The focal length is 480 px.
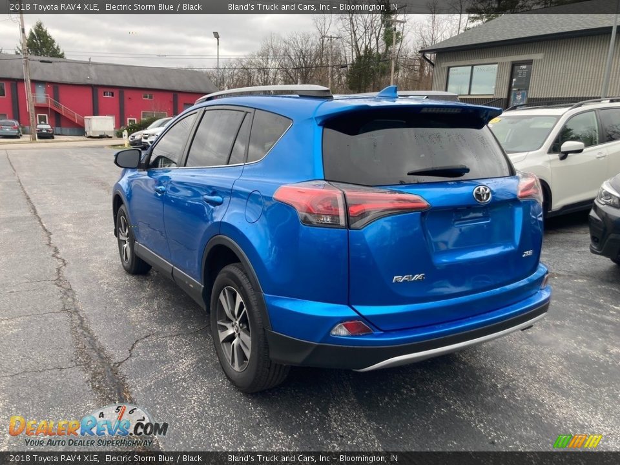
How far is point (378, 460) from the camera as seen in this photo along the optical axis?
244 centimetres

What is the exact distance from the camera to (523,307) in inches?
110

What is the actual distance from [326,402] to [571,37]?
21.8 metres

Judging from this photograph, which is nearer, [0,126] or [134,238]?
[134,238]

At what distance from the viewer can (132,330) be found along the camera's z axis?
12.6ft

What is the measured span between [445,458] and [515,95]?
2303 centimetres

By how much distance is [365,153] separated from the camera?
2539 mm

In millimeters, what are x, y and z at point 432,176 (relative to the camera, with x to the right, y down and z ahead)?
(651, -297, 2578)

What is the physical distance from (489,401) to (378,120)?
5.99ft

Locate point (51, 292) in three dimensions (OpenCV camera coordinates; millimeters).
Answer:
(-2503, 578, 4688)

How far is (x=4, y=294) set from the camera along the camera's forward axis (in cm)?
462

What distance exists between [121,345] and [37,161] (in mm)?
18636

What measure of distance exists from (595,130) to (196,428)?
7374mm

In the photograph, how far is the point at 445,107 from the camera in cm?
277

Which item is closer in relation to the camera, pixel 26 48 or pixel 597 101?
pixel 597 101

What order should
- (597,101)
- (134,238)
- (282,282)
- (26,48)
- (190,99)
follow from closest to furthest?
(282,282) < (134,238) < (597,101) < (26,48) < (190,99)

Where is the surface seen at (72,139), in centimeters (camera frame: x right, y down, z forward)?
(-2181, -855, 4441)

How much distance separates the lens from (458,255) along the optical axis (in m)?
2.52

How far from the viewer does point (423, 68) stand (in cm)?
4122

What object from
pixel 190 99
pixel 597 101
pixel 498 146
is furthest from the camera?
pixel 190 99

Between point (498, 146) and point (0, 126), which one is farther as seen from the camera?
point (0, 126)

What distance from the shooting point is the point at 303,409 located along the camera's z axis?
284 centimetres

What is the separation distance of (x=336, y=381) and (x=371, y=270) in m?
1.15
